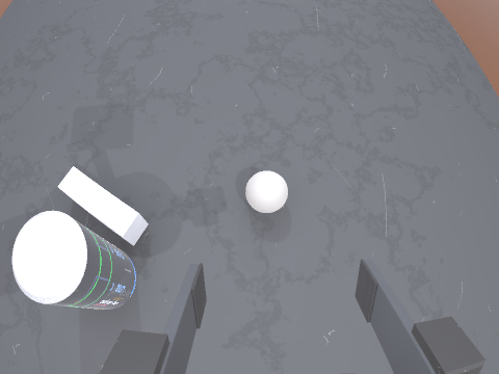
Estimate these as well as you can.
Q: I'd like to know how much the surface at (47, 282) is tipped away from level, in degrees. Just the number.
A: 0
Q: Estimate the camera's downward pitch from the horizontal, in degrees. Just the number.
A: 67
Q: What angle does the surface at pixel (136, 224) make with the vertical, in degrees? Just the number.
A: 1
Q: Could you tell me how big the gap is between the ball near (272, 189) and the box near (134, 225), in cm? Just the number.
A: 10.5
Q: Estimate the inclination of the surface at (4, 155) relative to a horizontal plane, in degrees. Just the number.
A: 0
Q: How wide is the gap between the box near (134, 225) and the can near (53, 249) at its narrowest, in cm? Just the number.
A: 1.1
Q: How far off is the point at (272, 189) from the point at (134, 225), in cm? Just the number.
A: 13.7
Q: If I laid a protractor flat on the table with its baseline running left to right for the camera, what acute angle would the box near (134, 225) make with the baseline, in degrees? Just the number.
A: 30
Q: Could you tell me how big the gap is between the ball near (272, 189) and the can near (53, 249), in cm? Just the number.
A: 13.2
